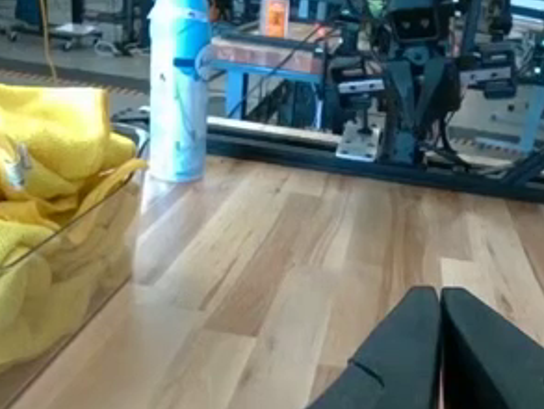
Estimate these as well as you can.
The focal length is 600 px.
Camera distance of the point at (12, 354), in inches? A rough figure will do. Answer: 14 in
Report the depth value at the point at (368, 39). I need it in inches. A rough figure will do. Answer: 24 in
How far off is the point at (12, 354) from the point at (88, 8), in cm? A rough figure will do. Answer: 476 cm
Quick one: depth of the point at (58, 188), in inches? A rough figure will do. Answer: 15 in
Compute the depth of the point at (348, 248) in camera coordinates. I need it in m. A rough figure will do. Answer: 0.56 m
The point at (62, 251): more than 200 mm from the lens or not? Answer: Yep
